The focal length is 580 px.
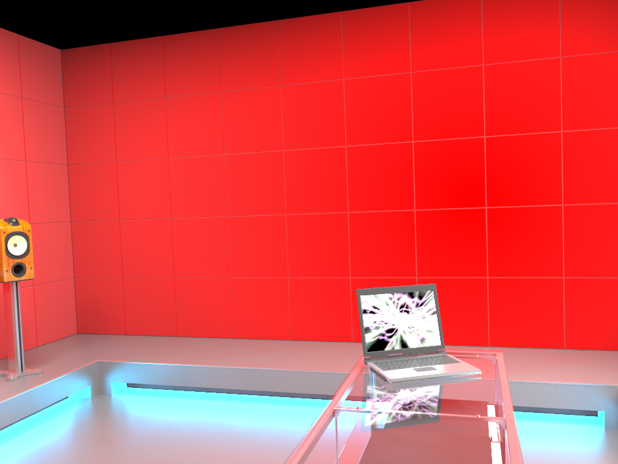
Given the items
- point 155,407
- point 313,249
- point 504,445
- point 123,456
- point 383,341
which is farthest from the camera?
point 313,249

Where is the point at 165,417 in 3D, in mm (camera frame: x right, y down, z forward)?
(-915, 1180, 3684)

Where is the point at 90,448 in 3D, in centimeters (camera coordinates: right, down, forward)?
(-122, 121, 322)

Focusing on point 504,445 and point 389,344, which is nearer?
point 504,445

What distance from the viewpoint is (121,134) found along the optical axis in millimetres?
4927

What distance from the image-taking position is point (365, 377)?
2.07m

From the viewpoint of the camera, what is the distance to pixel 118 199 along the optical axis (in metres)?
4.97

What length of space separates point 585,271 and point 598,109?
3.57 feet

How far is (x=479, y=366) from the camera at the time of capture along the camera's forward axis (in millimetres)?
2162

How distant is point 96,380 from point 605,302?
359 cm

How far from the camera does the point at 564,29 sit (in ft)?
13.0

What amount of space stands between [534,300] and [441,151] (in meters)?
1.23

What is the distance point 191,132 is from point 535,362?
3.09 metres

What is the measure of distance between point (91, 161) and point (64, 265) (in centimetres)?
93

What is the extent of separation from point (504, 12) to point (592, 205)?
4.76 feet

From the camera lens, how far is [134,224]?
4939 millimetres

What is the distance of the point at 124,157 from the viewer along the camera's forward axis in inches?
194

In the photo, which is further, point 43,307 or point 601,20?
point 43,307

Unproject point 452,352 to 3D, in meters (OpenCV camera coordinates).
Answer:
(0.58, 0.49, 2.37)

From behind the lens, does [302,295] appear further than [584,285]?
Yes

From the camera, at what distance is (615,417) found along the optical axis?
3262 mm

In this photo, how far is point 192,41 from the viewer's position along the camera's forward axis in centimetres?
470

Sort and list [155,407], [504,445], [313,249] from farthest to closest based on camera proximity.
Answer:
[313,249]
[155,407]
[504,445]
